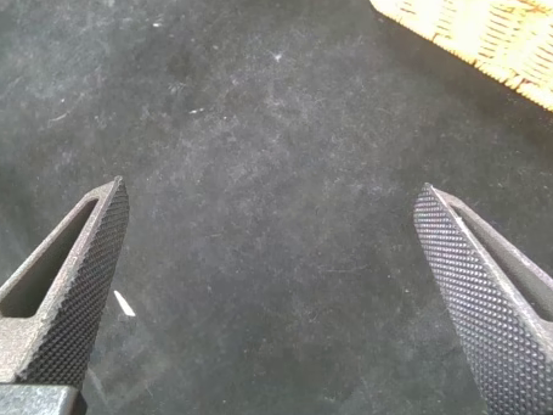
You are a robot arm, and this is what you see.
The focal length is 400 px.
Q: For this image, determine the depth of pixel 119,282. (Unit: millimeters)
A: Judging by eye, pixel 119,282 is 264 mm from the camera.
Q: Straight-line distance, pixel 323,201 to pixel 327,230 in millimeters?
A: The segment joining pixel 323,201 and pixel 327,230 has a length of 20 mm.
Q: Let me know the depth of pixel 323,201. (Unit: millimeters)
A: From the lens, pixel 323,201 is about 260 mm away.
Q: Is pixel 246,55 nearer the camera than pixel 327,230 is? (yes/no)
A: No
